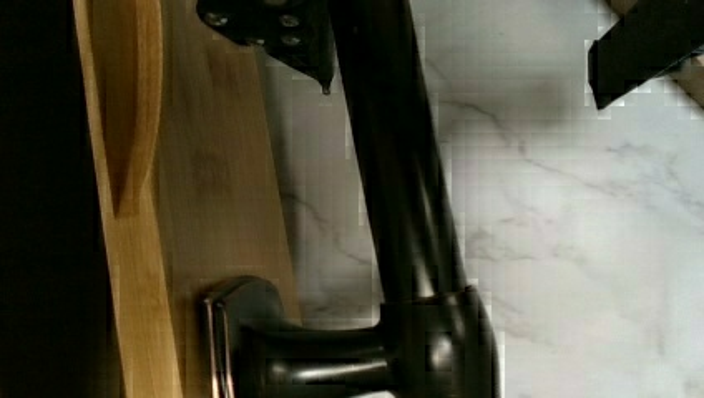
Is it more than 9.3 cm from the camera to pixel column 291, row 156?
yes
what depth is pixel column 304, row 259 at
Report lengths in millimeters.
222 mm
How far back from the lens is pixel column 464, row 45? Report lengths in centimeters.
22.0 cm
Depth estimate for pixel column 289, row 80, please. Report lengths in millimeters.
229 mm
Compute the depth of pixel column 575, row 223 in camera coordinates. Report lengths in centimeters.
20.8 cm
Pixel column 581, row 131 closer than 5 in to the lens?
no
